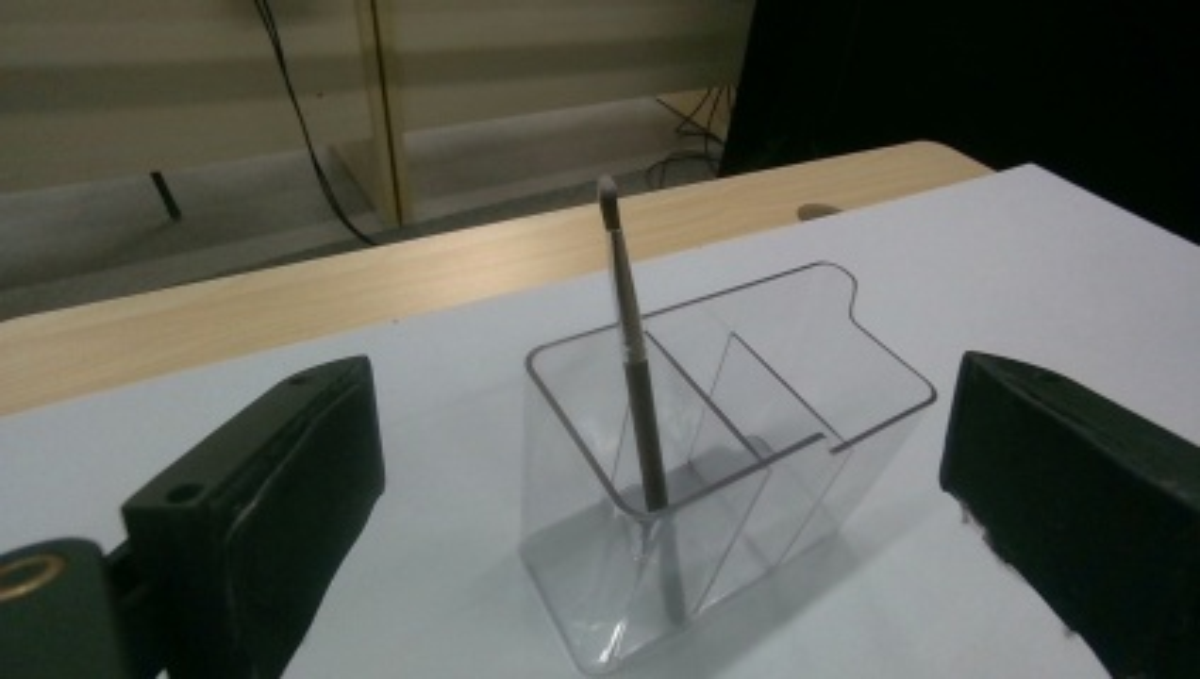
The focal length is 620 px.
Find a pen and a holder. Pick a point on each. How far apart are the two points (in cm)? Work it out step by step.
Pen: pixel (643, 417), depth ≈ 18.9 cm
Holder: pixel (788, 400), depth ≈ 20.5 cm
Difference across the image ≈ 4.9 cm
Depth difference = 20.5 - 18.9 = 1.6 cm
Total distance = √(difference across the image² + depth difference²) = √(4.9² + 1.6²) = 5.2 cm
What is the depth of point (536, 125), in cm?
197.5
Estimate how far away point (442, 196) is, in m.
1.626
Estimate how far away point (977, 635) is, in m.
0.233
